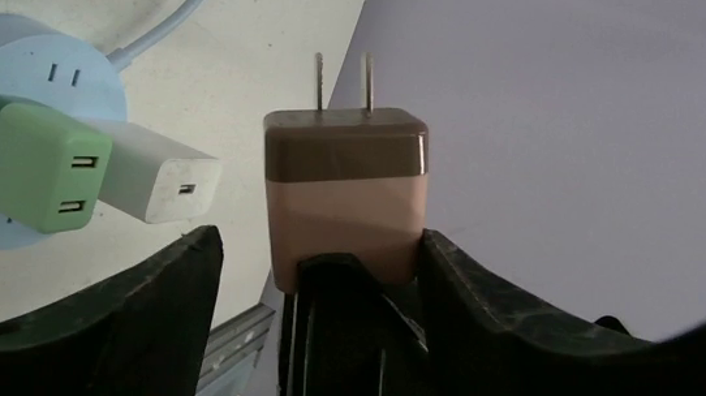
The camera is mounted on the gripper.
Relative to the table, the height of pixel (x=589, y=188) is 31.8 centimeters.
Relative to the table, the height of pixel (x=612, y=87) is 29.9 centimeters.
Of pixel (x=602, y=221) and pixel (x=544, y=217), pixel (x=544, y=217) is lower.
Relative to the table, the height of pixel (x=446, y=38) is 10.1 centimeters.
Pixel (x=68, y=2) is 0.0 centimeters above the table.
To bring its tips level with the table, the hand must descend 17.2 centimeters.
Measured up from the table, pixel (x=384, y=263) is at 19.4 centimeters.
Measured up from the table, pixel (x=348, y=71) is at 0.0 centimeters.
